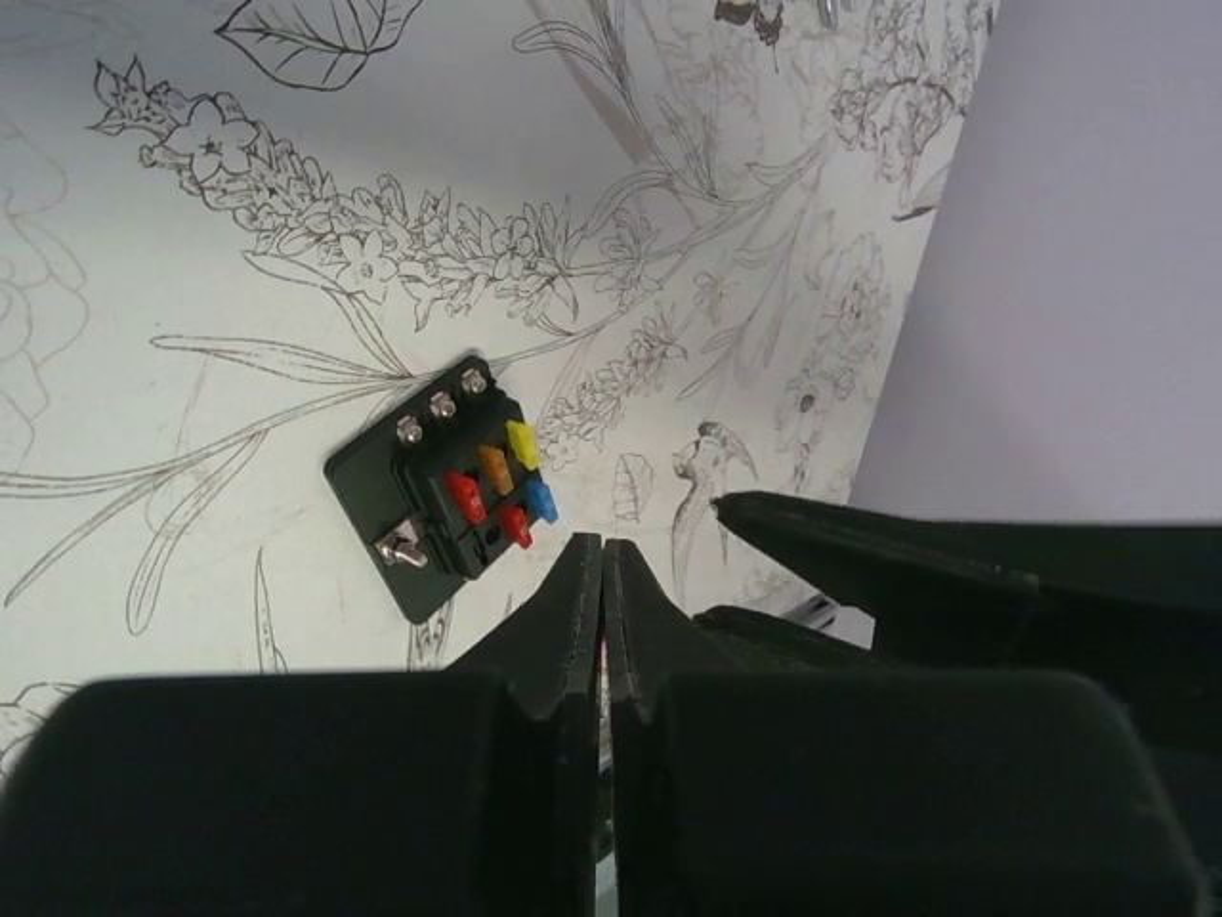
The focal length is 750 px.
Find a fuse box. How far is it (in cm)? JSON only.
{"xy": [447, 499], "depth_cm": 26.0}
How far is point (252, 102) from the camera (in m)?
0.188
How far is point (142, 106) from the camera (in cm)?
17.0
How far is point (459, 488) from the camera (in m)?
0.254
